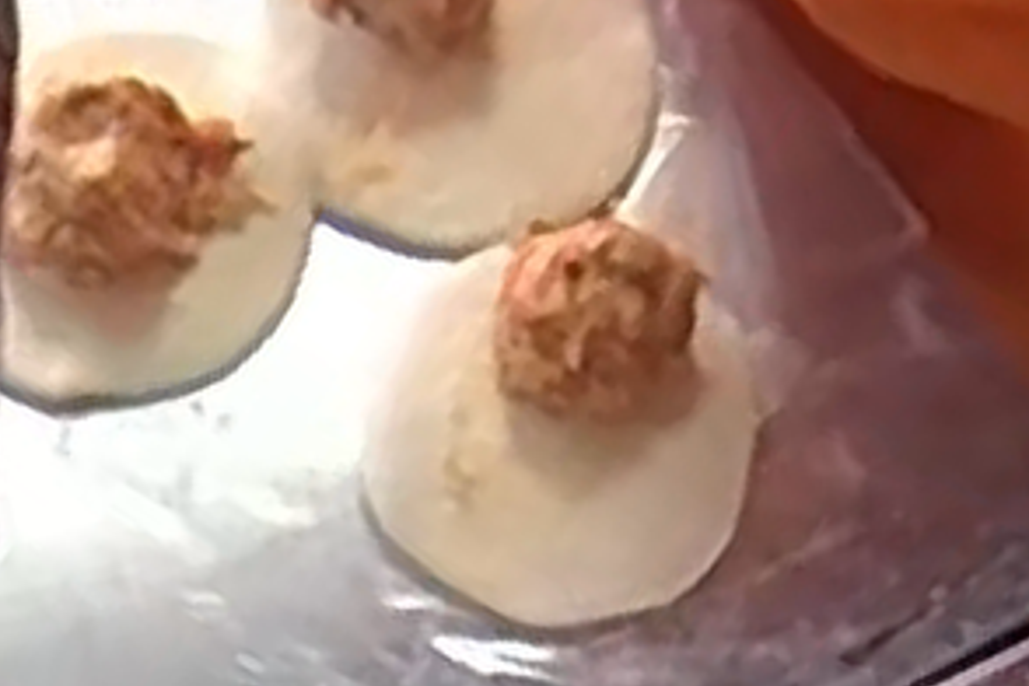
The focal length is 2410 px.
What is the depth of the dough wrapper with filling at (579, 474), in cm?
50.0
